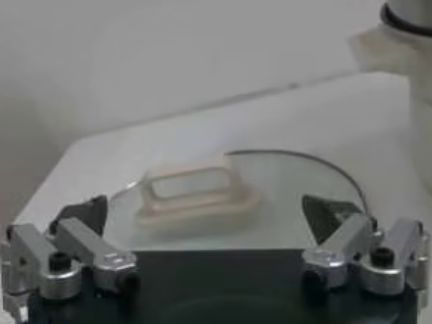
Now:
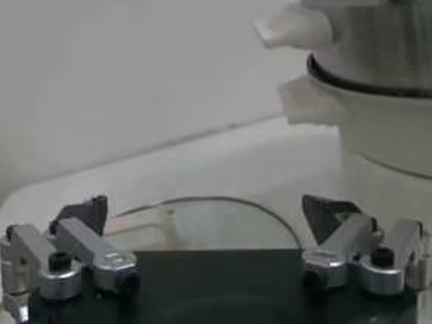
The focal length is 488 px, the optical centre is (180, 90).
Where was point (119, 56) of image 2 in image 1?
[181, 12]
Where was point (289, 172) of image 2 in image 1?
[350, 130]
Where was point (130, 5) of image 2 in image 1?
out of view
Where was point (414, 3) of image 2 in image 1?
out of view
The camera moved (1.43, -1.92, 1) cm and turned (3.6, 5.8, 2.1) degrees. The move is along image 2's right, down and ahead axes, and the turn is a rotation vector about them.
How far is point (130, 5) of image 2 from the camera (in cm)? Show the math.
Match in image 1: out of view, so can't triangulate
Estimated depth ≈ 68.6 cm
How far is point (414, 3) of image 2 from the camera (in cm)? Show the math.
Match in image 1: out of view, so can't triangulate
Estimated depth ≈ 25.5 cm
